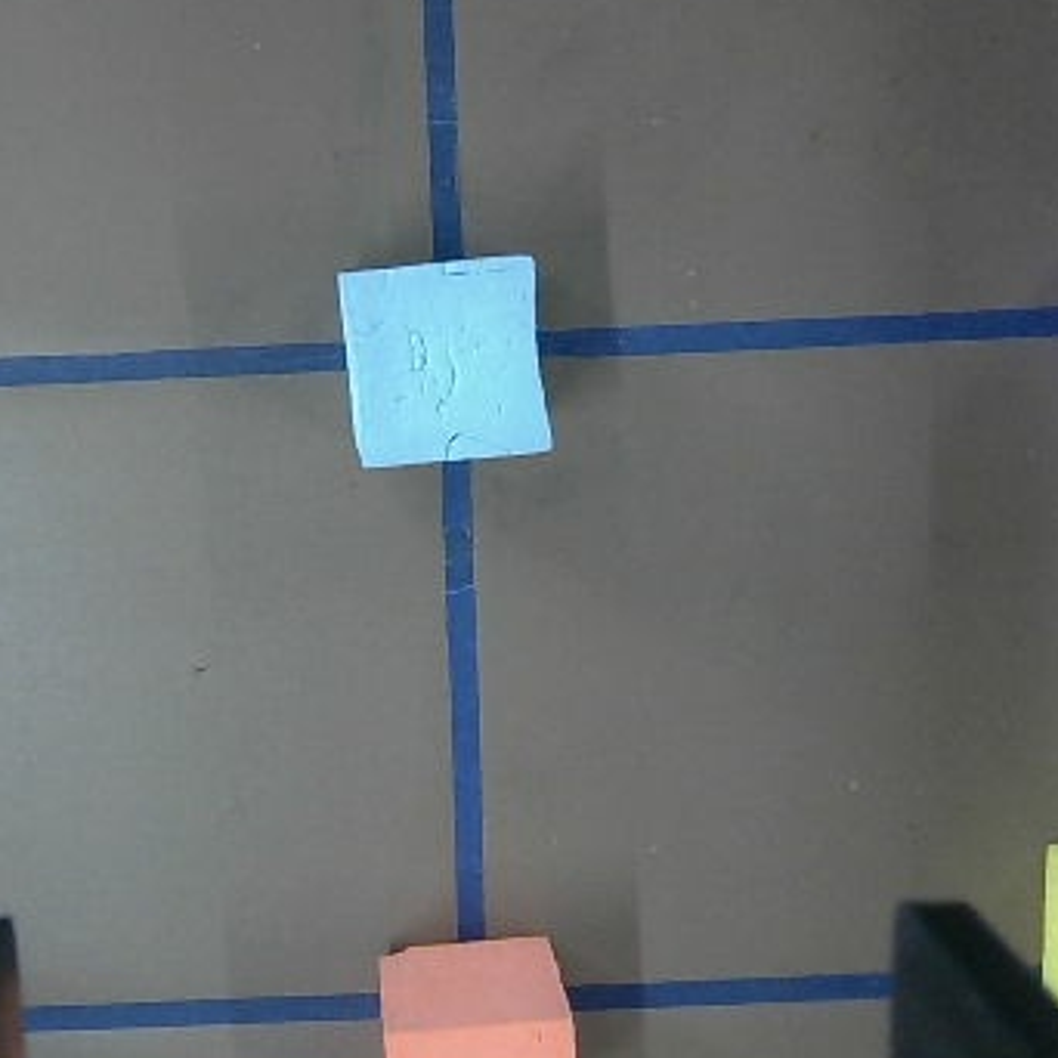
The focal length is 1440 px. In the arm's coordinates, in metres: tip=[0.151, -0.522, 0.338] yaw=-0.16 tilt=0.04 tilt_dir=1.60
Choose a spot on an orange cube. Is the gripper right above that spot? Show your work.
Orange cube: at (474, 1013)
Spot straight below the gripper: (386, 520)
Gap right in the image ≈ 0.026 m
Gap up in the image ≈ -0.161 m
Image right, in the arm's axes = (cos(yaw), sin(yaw)) = (cos(-0.16), sin(-0.16)) = (0.987, -0.159)
Image up, in the arm's axes = (-sin(yaw), cos(yaw)) = (0.159, 0.987)
Move = gap right × image right + gap up × image up = 0.026 × (0.987, -0.159) + (-0.161) × (0.159, 0.987) = (0.000, -0.163) m
Goal = tip + move = (0.151, -0.522) + (0.000, -0.163) = (0.151, -0.685) m
Distance to move = √(0.000² + (-0.163)²) = 0.163 m
Lined up (within 0.02 m)? 0.163 ≥ 0.02, so no
